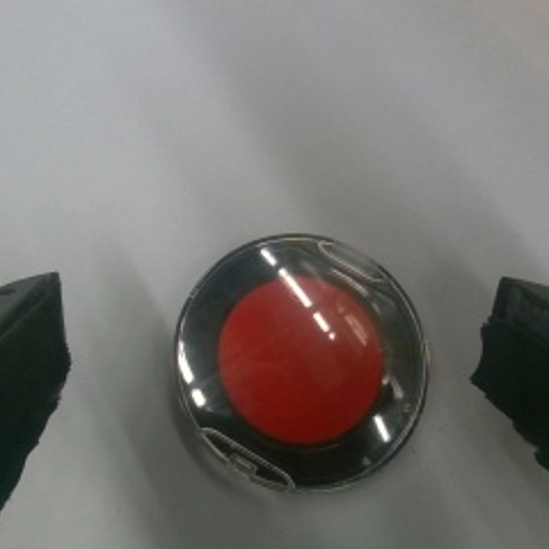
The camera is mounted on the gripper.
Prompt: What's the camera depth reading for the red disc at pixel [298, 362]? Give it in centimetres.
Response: 12.0 cm

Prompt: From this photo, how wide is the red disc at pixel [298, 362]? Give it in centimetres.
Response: 4.0 cm

